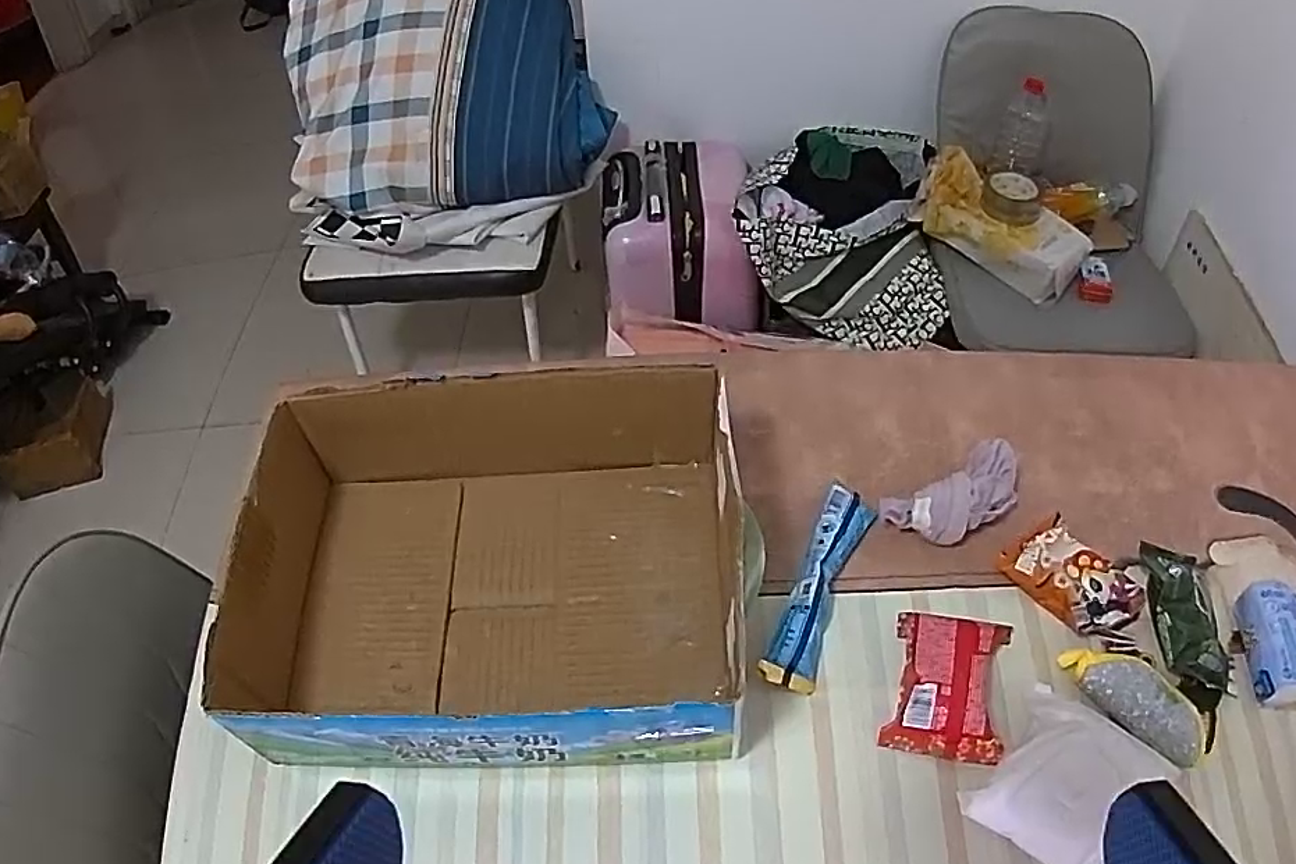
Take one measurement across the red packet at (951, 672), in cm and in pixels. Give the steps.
Actual span ≈ 9.8 cm
Endpoints: (939, 757), (960, 619)
Span in the image = √((960 − 939)² + (757 − 619)²) = 140 px
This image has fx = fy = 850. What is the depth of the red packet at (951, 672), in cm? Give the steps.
Distance = focal length × actual span / span in the image = 850 × 9.8 / 140 = 59.5 cm
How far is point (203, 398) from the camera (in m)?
1.632
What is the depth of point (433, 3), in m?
1.081
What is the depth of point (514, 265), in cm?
124.4
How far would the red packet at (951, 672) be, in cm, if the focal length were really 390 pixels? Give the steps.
Distance = focal length × actual span / span in the image = 390 × 9.8 / 140 = 27.3 cm
